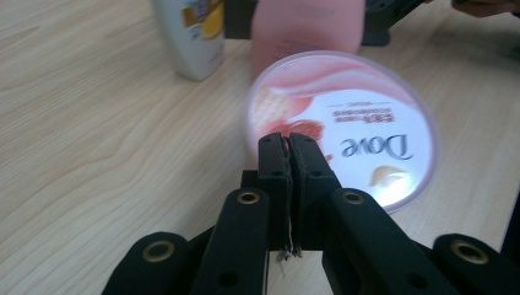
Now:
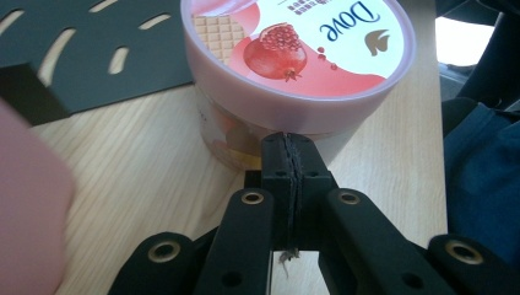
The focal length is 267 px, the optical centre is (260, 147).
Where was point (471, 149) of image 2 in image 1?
out of view
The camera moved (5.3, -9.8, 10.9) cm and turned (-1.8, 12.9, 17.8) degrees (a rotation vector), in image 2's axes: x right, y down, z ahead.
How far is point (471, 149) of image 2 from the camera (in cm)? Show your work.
In image 1: out of view, so can't triangulate
Depth by eye ≈ 22.3 cm
